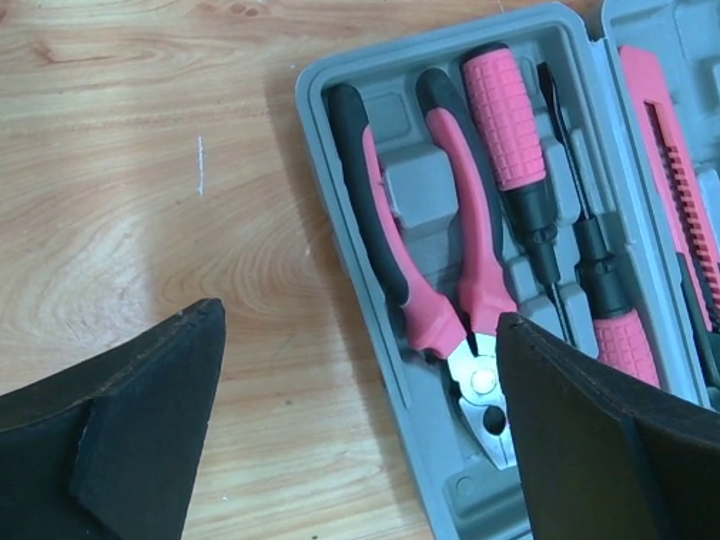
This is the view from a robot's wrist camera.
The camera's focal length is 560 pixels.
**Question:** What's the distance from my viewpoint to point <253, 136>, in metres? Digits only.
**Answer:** 0.214

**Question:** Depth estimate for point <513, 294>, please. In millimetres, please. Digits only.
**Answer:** 230

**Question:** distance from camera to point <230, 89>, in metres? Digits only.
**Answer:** 0.211

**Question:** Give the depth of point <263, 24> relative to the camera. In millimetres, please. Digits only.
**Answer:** 213

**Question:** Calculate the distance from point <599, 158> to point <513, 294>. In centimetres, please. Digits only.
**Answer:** 6.6

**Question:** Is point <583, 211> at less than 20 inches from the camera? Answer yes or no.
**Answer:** yes

